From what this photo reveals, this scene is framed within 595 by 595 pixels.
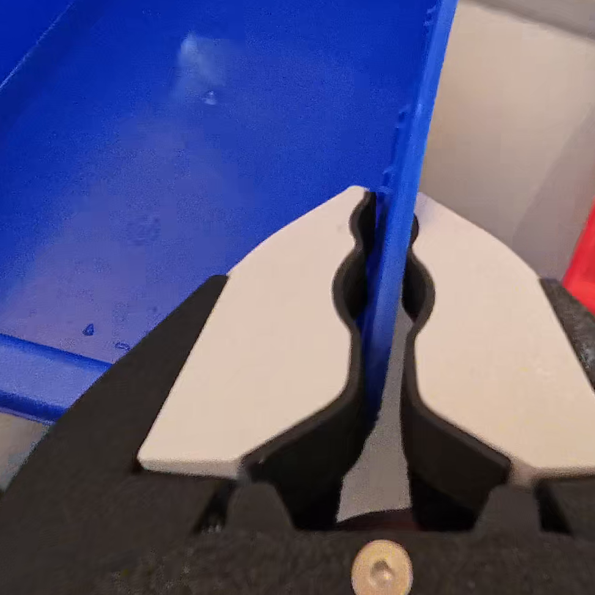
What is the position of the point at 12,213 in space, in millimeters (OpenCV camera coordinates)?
(-113, -37, 224)

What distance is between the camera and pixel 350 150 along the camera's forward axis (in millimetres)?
226

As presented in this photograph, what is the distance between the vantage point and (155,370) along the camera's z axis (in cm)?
8.3

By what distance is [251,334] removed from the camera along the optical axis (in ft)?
0.283

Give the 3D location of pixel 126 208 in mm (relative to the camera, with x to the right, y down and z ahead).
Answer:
(-70, -40, 223)

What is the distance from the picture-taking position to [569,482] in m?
0.060

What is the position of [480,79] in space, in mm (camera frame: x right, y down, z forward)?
(170, -203, 413)

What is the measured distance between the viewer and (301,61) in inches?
9.62

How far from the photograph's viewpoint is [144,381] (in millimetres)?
81

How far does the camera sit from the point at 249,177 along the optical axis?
225mm

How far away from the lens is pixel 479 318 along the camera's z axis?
0.270 feet

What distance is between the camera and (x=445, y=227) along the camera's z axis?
103mm
